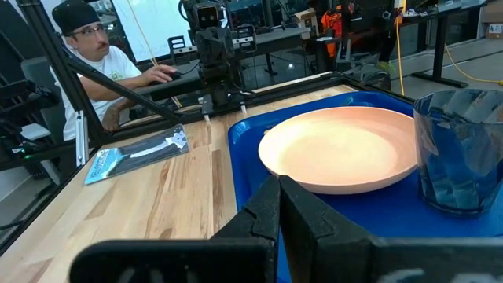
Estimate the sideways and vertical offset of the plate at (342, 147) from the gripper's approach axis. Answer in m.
0.132 metres to the right, 0.103 metres down
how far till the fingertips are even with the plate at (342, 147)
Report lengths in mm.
302 millimetres
